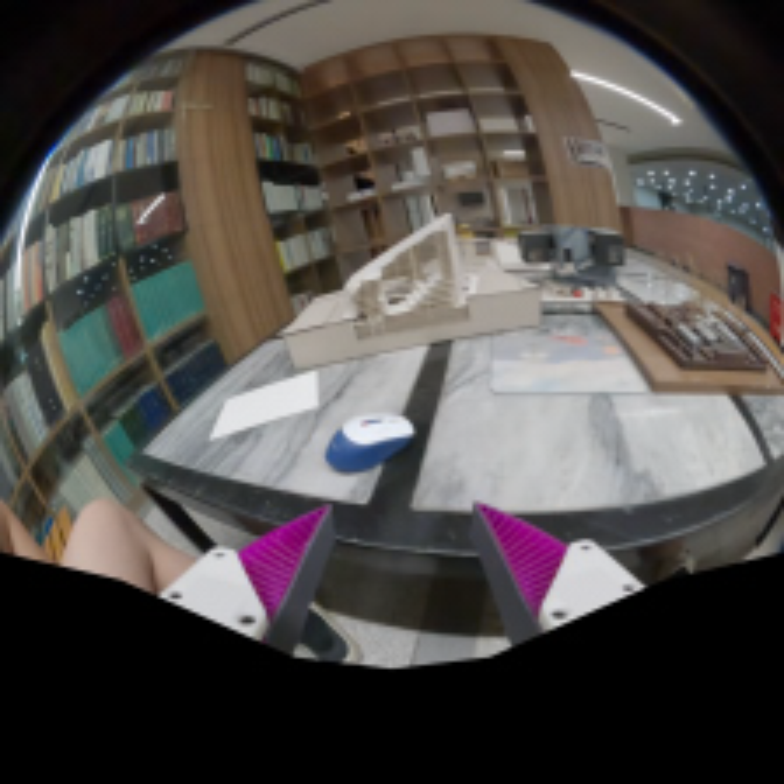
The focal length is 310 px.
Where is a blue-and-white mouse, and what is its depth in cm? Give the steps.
Position in the image: (372, 435)
Endpoints: (327, 460), (408, 420)
Size in the image = √((408 - 327)² + (460 - 420)²) = 90 px
Real size ≈ 10.8 cm
Distance = focal length × real size / size in the image = 310 × 10.8 / 90 = 37.2 cm
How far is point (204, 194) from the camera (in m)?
1.242
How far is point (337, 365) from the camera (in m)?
0.618
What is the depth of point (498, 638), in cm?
43.3
